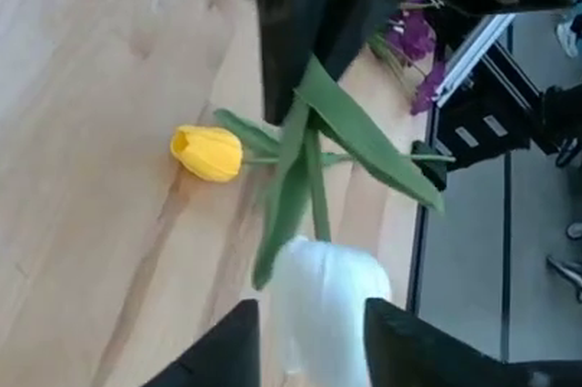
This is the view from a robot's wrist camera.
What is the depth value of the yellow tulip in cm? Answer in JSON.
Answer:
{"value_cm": 28.7}
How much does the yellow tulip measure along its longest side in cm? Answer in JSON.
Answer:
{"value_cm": 4.5}
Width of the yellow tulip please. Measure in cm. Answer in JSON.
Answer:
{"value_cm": 3.1}
